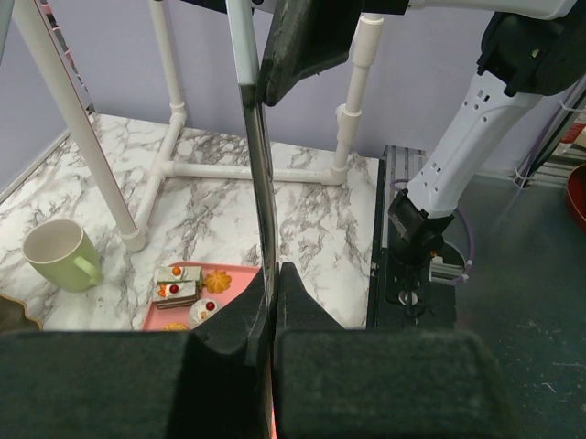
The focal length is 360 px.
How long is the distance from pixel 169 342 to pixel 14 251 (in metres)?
0.75

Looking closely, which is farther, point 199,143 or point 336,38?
point 199,143

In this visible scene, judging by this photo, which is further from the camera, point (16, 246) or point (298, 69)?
point (16, 246)

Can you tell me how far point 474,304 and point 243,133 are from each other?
2.068ft

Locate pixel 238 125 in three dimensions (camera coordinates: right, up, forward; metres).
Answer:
(-0.140, 0.239, 0.873)

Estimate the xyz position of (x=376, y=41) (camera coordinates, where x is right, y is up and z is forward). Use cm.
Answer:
(11.9, 26.9, 52.5)

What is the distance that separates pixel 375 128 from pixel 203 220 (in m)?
0.43

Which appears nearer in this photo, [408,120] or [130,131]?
[408,120]

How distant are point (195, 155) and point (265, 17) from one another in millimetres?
313

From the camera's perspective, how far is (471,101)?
411 mm

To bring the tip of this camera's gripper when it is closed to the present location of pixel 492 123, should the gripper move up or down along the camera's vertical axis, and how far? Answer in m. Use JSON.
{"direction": "up", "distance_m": 0.132}

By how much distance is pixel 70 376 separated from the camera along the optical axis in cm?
3.1

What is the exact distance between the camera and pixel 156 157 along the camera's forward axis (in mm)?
744

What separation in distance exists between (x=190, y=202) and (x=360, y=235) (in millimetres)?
335

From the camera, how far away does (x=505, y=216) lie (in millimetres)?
721

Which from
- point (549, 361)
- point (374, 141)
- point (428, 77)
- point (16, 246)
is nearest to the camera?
point (549, 361)

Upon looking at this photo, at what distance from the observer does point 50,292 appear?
568 millimetres

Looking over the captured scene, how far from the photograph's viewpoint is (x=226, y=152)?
0.81 m

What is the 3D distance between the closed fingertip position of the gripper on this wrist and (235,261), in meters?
0.49

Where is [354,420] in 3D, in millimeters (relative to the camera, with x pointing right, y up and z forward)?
(5, -16, 29)

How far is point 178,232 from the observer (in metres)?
0.66

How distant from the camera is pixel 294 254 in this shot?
2.096 ft

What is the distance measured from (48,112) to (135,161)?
233 mm

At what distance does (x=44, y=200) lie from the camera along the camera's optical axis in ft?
2.26

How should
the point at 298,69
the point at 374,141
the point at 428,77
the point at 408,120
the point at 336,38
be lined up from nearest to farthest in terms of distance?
the point at 298,69 < the point at 336,38 < the point at 428,77 < the point at 408,120 < the point at 374,141

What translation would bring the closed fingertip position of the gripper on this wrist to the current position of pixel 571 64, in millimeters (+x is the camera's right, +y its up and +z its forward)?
(269, 171, 188)

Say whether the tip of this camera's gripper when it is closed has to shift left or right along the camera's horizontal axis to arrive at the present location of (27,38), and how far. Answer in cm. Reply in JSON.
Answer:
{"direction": "left", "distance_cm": 25.0}
